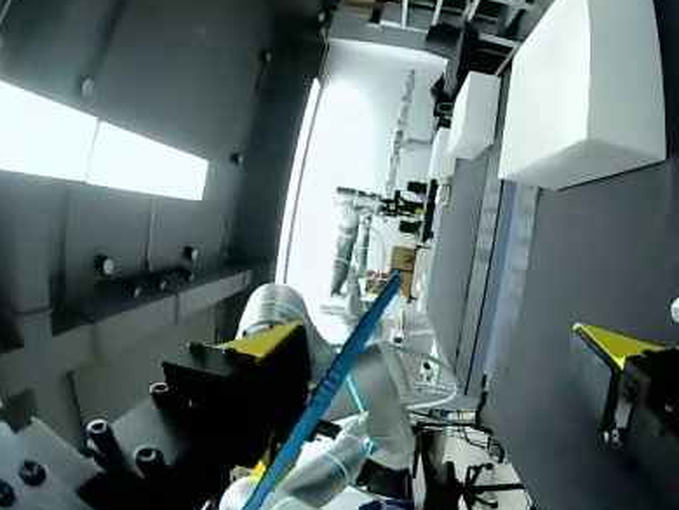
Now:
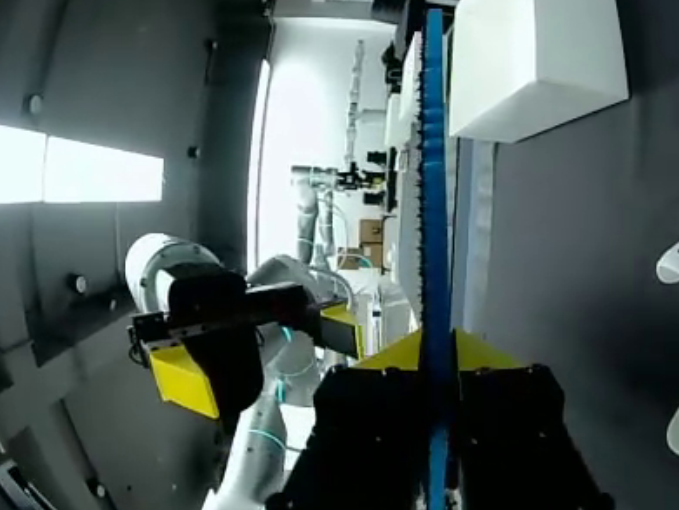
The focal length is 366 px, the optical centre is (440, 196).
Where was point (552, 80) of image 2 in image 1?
[600, 140]
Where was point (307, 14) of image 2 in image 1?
[361, 39]
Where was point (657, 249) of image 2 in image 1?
[674, 294]
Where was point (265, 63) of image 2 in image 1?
[316, 81]
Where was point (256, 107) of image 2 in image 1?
[303, 123]
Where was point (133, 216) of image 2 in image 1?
[169, 211]
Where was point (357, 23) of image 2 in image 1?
[410, 53]
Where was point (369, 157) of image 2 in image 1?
[410, 186]
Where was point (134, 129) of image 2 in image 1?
[181, 128]
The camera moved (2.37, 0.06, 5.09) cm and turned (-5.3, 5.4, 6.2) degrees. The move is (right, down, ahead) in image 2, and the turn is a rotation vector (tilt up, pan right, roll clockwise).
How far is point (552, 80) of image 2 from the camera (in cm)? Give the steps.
Same point in image 1: (600, 140)
Lens distortion: too large to triangulate
Estimated depth: about 38.5 cm
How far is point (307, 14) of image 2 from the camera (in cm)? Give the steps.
Same point in image 1: (361, 39)
Lens distortion: too large to triangulate
Estimated depth: about 432.1 cm
